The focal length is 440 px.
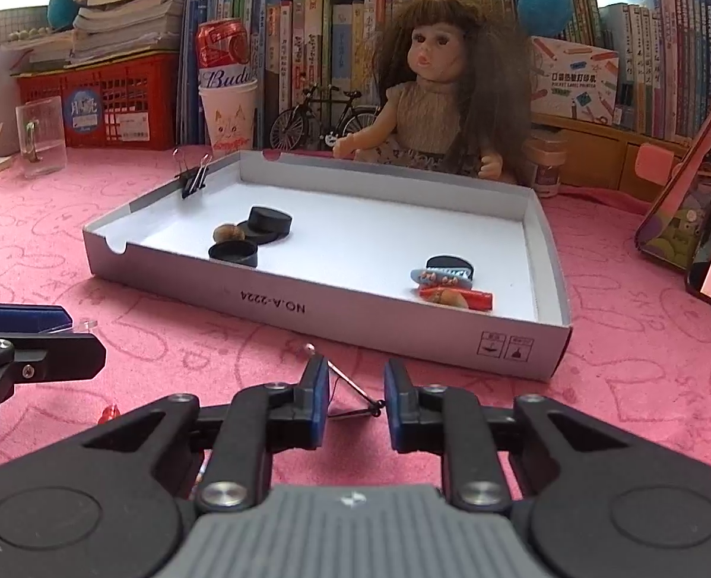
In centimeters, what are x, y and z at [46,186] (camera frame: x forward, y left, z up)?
(44.9, 39.1, 12.2)

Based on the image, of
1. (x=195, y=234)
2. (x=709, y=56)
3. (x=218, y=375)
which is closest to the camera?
(x=218, y=375)

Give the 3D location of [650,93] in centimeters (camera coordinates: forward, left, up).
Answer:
(43.3, -38.0, 24.3)

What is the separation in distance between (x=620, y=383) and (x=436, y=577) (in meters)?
0.218

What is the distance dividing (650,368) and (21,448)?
0.337 meters

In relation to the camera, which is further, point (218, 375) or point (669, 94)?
point (669, 94)

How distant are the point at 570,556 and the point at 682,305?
0.335m

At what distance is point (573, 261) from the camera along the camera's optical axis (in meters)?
0.338

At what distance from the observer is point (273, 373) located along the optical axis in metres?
0.213

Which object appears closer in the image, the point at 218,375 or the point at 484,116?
the point at 218,375

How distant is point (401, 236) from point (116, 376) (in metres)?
0.241

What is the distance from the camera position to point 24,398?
173 millimetres

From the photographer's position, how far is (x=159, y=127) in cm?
58.4

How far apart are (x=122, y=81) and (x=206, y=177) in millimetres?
349

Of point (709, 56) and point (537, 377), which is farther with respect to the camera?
point (709, 56)

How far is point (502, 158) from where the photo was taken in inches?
16.84

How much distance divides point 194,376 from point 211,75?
1.404 ft

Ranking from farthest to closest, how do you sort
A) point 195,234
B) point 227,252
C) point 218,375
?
point 195,234 → point 227,252 → point 218,375

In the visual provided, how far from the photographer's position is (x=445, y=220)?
38.6 cm

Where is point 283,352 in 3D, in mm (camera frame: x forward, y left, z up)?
(227, 37, -33)

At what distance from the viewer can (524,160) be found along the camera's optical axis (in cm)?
44.4

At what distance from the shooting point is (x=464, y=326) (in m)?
0.208

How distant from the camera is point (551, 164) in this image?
1.486 ft
